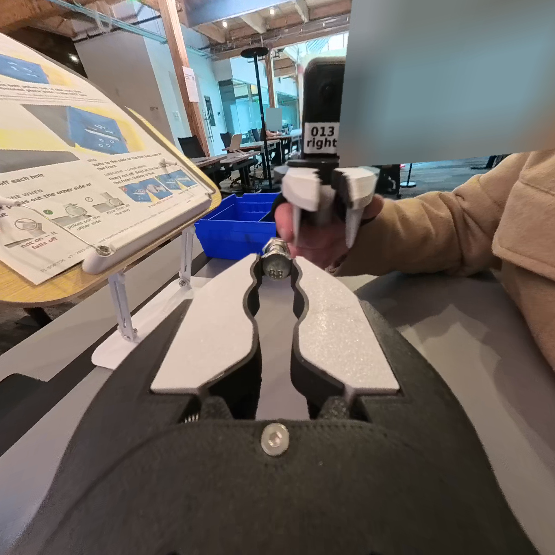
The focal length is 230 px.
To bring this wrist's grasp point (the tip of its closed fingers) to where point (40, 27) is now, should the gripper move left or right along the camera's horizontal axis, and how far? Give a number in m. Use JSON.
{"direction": "left", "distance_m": 4.803}

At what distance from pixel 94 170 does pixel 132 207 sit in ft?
0.194

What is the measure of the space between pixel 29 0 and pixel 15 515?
6.803 metres

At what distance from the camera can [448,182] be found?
3.532 meters

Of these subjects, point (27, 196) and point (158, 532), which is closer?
point (158, 532)

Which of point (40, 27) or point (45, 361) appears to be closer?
point (45, 361)

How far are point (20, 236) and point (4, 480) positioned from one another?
9.35 inches

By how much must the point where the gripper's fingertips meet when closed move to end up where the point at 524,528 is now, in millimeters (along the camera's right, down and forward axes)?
(178, 190, 24)

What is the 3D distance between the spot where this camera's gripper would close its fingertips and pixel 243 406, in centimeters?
19.9

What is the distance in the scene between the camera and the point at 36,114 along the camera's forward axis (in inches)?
10.76

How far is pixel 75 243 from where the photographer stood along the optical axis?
22.2cm

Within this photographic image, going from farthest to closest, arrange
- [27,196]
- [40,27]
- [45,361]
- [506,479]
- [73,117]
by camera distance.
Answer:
[40,27], [45,361], [73,117], [27,196], [506,479]

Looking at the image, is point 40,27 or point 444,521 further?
point 40,27

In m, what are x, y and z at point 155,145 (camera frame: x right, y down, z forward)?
(-0.201, -0.218, 0.384)

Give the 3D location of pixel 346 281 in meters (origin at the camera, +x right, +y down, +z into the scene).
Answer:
(0.130, 0.008, 0.437)

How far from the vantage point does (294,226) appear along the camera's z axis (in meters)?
0.191

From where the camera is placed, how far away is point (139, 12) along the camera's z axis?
14.347 feet

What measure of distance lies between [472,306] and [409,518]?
1.362 ft

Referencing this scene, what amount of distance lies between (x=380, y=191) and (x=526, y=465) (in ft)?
7.813

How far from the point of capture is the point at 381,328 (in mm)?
81

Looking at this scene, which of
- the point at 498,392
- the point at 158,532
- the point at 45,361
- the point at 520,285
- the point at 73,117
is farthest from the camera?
the point at 45,361

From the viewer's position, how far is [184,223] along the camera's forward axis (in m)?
0.333

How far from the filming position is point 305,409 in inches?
9.93

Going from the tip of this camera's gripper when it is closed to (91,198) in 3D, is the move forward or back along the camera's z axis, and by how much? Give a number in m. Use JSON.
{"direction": "forward", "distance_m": 0.116}

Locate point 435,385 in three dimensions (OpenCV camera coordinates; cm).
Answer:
(4.3, 2.9, 6.3)

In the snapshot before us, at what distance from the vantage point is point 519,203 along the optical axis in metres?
0.263

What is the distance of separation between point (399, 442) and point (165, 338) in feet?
0.229
